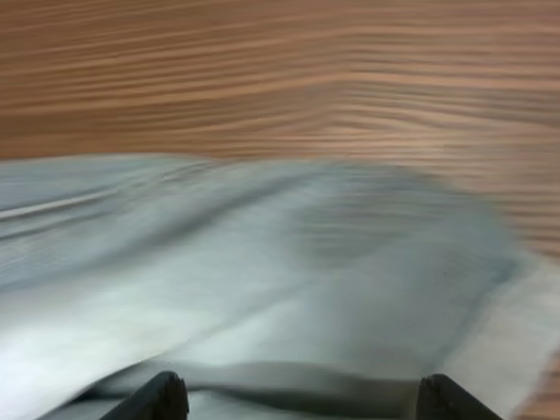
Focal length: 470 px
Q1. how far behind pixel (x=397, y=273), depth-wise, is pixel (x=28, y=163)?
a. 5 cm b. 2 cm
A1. a

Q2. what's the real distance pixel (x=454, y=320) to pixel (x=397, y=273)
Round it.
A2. 3 cm

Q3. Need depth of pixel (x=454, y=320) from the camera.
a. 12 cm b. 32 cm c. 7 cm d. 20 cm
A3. d

